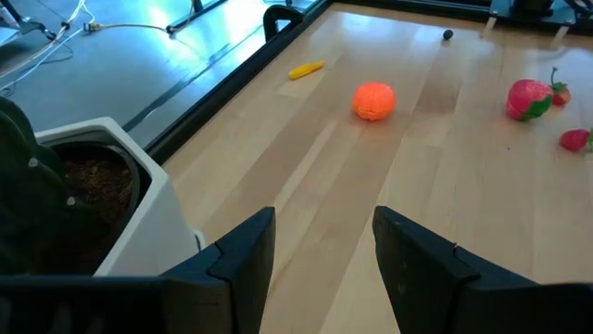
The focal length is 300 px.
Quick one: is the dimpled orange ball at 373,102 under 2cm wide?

No

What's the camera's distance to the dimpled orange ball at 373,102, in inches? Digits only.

14.4

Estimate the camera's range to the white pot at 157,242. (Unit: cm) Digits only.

15.4

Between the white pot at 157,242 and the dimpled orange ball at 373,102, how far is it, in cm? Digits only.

29.4

